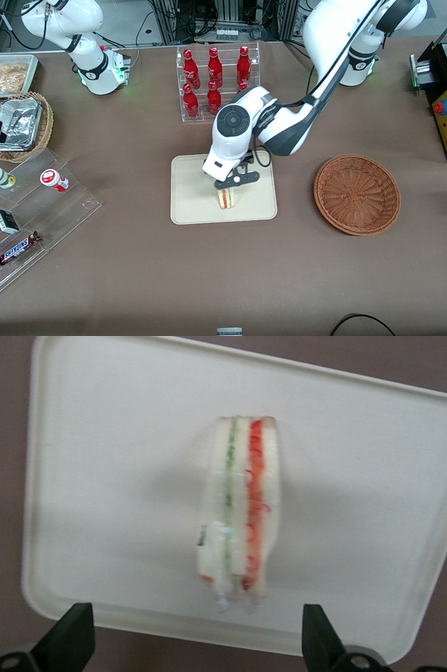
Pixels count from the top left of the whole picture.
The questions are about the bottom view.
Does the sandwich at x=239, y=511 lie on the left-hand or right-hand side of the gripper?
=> right
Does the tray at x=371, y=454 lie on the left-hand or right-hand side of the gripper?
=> right
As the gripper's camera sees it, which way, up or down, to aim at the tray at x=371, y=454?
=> up
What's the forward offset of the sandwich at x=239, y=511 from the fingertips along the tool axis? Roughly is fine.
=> 4 inches
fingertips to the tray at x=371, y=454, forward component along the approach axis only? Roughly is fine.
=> 6 inches
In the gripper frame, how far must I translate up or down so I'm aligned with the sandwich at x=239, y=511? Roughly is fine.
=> up 1 inch
